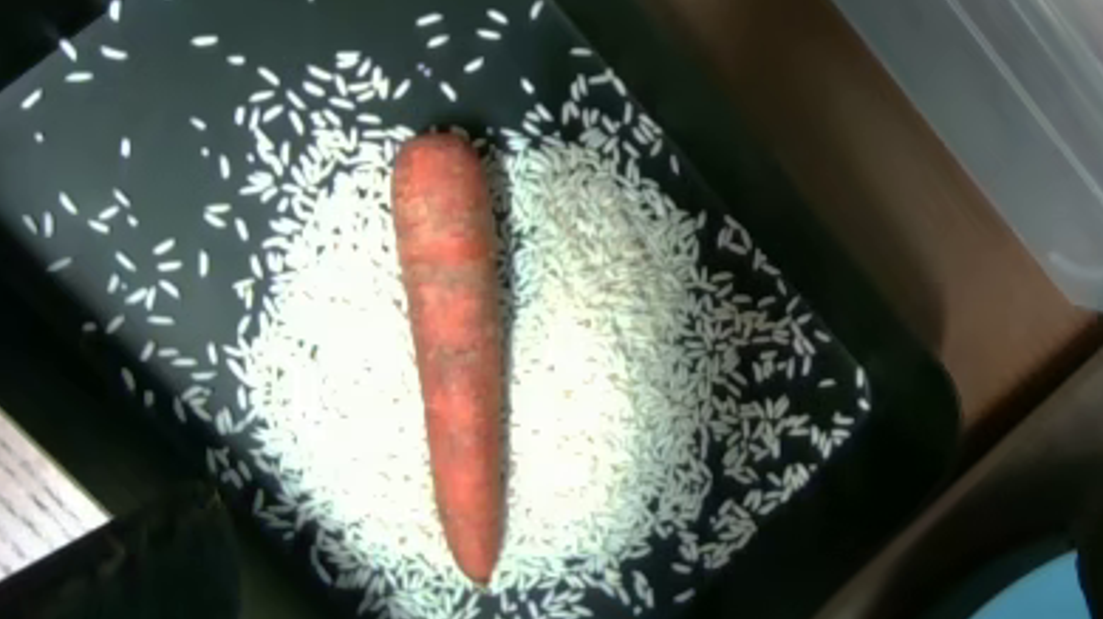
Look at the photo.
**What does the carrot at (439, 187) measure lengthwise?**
~13.0 centimetres

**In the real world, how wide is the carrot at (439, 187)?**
~2.4 centimetres

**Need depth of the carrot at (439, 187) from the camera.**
~25.3 centimetres

